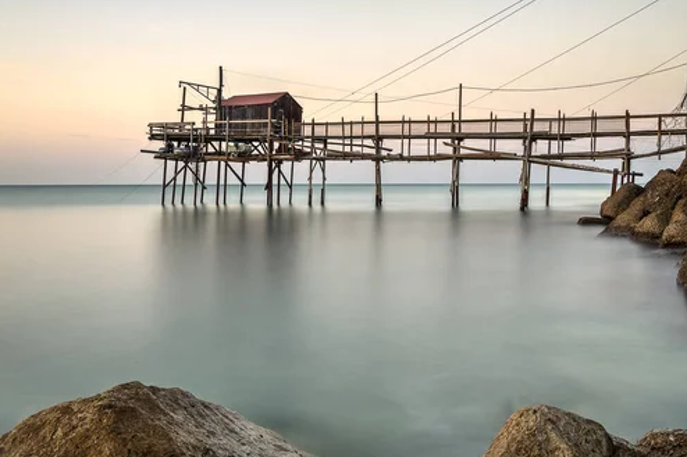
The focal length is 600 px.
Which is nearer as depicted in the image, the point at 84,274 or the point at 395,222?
the point at 84,274

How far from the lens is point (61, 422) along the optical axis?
10.2 ft

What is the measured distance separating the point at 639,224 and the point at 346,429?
15821 mm

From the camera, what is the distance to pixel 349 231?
2606 cm

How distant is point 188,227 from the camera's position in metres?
27.1

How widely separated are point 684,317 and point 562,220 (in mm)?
22036

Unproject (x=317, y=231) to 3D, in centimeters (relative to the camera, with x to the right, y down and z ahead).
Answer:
(-112, 12, 2570)

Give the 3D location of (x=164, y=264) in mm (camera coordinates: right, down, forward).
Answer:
(-5100, 1029, 16895)

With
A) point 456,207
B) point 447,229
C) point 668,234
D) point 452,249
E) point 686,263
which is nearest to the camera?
point 686,263

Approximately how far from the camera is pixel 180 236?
2351 cm

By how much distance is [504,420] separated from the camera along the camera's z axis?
576cm

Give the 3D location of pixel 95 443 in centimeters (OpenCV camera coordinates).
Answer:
(-124, 107, 295)

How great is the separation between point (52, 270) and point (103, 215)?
26948mm

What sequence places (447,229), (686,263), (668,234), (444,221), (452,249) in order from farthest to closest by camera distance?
(444,221)
(447,229)
(452,249)
(668,234)
(686,263)

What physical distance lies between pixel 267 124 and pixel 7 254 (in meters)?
18.1

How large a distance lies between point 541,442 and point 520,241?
63.5 feet

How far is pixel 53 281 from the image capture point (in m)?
14.3

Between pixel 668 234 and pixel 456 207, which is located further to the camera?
pixel 456 207

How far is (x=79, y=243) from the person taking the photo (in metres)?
23.0

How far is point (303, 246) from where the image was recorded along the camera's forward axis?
20.4 m

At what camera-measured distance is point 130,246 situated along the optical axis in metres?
21.6

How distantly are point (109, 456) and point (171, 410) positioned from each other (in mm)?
716

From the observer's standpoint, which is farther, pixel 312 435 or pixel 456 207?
pixel 456 207
